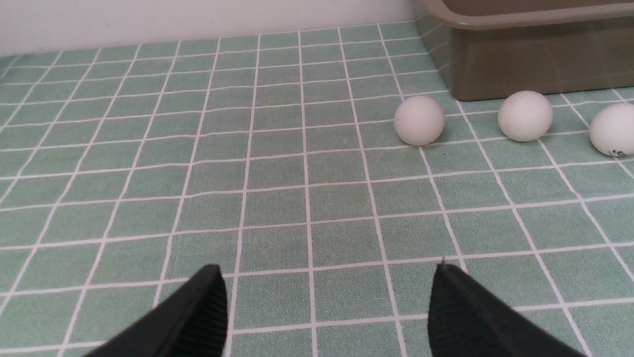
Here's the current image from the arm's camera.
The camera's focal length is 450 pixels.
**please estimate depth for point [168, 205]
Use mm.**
340

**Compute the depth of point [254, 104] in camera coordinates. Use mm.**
435

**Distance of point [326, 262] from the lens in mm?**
296

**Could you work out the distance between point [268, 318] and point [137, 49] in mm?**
399

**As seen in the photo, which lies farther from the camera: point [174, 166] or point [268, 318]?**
point [174, 166]

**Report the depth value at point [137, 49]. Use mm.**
529

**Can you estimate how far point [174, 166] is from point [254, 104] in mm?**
105

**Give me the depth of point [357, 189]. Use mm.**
345

